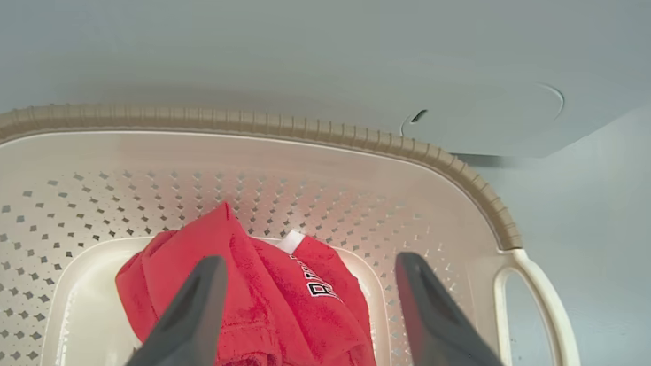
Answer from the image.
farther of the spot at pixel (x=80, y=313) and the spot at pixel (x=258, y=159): the spot at pixel (x=80, y=313)
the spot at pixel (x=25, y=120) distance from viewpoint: 17 centimetres
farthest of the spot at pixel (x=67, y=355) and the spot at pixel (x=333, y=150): the spot at pixel (x=67, y=355)
